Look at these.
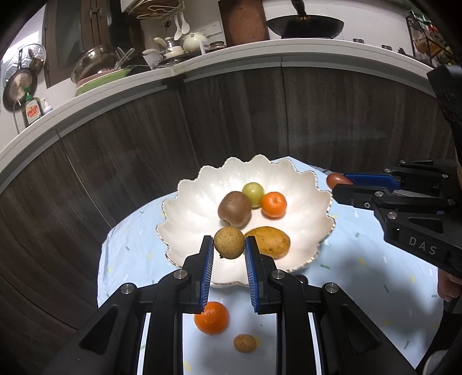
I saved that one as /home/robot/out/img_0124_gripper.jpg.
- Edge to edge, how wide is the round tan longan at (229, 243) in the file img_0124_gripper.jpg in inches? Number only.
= 0.8
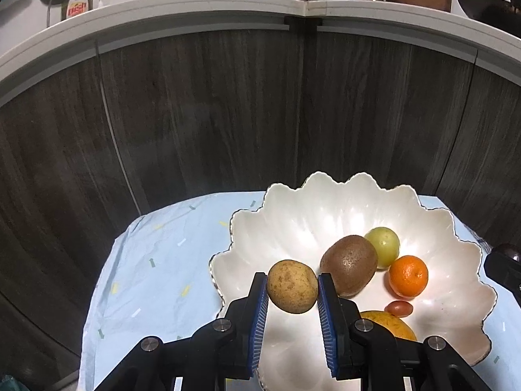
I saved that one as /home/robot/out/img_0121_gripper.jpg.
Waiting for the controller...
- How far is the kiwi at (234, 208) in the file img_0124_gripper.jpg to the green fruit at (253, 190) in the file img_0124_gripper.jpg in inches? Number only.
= 2.4
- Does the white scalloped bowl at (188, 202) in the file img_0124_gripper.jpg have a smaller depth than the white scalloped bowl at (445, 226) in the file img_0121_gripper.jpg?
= no
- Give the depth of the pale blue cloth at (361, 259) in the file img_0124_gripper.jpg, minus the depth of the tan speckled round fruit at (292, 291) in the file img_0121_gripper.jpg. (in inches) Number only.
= 4.3
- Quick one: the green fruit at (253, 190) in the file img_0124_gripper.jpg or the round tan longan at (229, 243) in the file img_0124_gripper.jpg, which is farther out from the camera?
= green fruit
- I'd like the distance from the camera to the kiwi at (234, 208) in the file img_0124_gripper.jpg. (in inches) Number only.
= 11.5
